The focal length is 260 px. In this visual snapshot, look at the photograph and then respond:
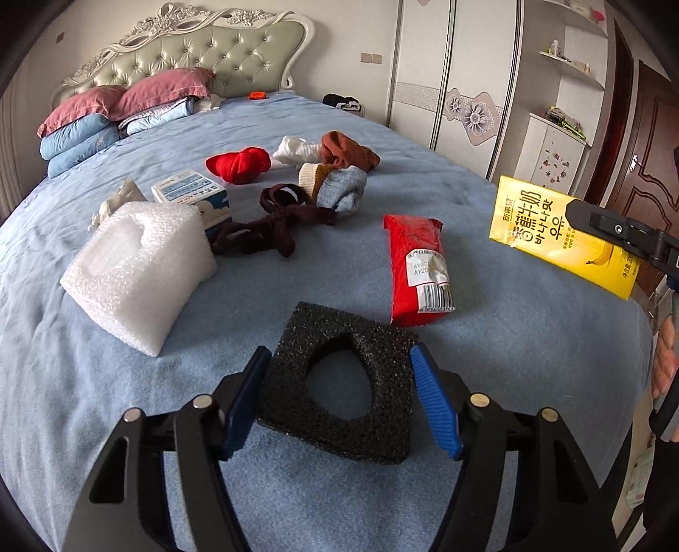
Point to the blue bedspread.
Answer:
[509,361]

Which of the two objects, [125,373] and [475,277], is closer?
[125,373]

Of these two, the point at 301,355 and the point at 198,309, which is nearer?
the point at 301,355

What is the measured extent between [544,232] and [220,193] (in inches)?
9.67

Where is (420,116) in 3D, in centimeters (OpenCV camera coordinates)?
(61.0, -129.4, 164.2)

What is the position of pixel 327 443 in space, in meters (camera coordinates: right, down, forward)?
(-0.005, 0.059, 0.085)

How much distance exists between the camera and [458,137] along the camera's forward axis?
1.418 metres

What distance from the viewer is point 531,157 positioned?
112.2 centimetres

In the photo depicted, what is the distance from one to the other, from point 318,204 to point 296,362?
144 millimetres

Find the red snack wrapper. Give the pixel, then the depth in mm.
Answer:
[418, 267], 143 mm

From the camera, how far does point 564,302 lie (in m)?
0.161

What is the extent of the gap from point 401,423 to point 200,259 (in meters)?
0.149

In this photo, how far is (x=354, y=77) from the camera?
1.657 m

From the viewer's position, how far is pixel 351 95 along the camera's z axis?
1768 mm

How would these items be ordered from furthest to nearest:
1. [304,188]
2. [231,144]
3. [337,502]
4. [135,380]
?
[231,144], [304,188], [135,380], [337,502]

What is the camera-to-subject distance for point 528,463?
49 millimetres

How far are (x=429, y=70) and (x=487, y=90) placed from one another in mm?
560

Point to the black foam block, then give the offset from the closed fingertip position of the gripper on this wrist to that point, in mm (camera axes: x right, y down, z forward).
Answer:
(343, 382), offset (1, 12, -11)

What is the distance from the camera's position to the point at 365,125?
0.602m

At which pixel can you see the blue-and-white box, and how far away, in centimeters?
[195,195], 18.0 centimeters

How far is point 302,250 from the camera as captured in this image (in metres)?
0.192
